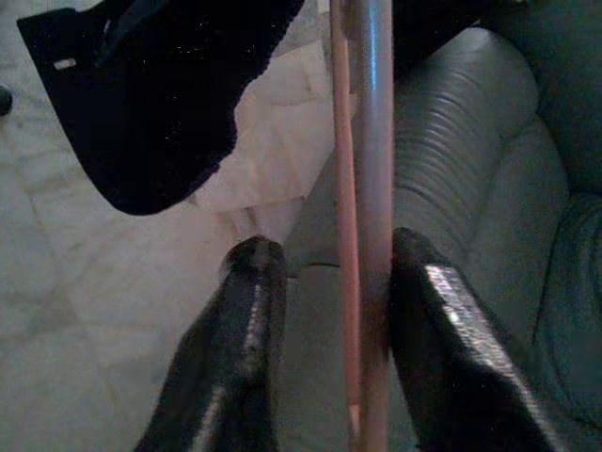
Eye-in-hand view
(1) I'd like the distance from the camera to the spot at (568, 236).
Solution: 786 millimetres
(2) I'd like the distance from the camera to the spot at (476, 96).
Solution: 600 millimetres
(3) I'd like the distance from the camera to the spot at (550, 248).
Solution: 762 millimetres
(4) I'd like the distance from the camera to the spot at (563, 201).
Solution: 808 millimetres
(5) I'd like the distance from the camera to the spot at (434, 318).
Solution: 64 millimetres
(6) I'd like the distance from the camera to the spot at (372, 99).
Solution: 75 millimetres
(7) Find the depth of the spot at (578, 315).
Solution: 709 millimetres
